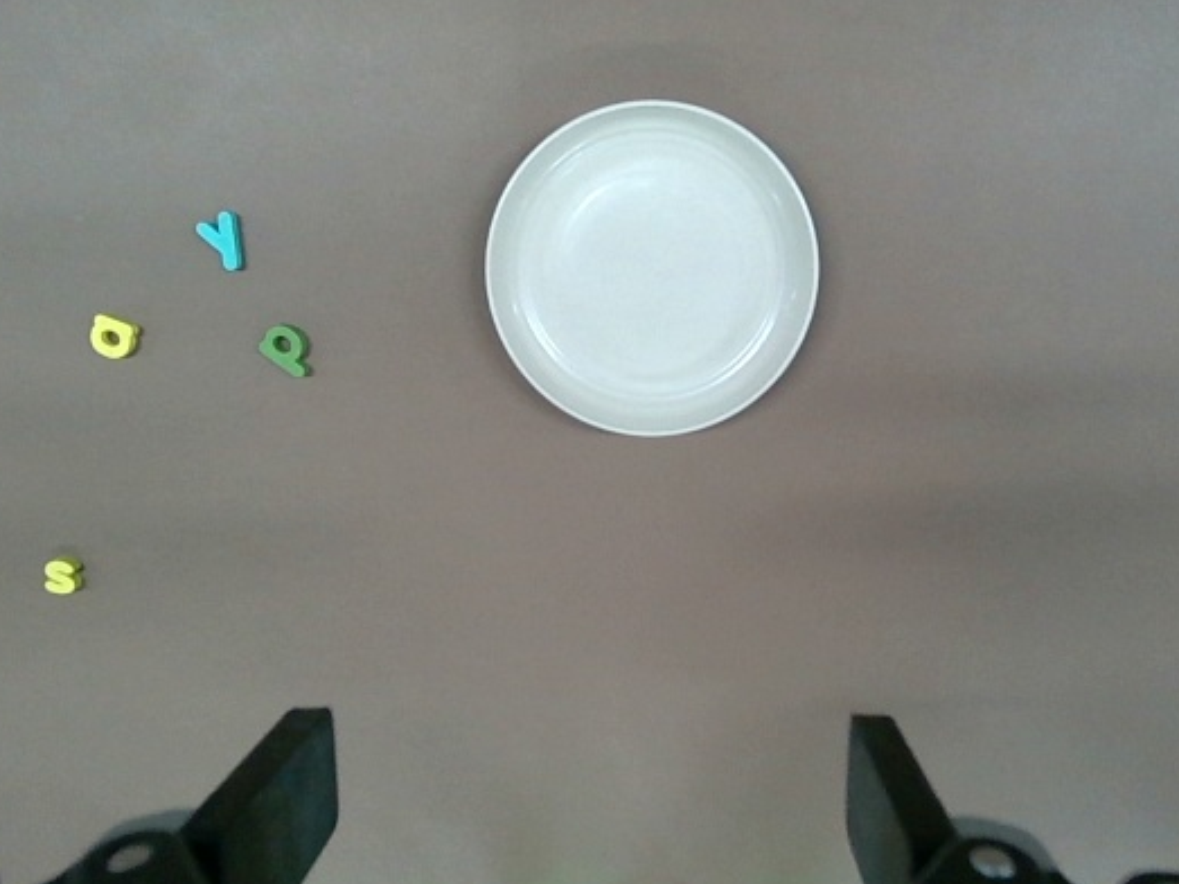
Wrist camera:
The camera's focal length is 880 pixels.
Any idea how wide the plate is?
197 millimeters.
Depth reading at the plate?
532 millimeters.
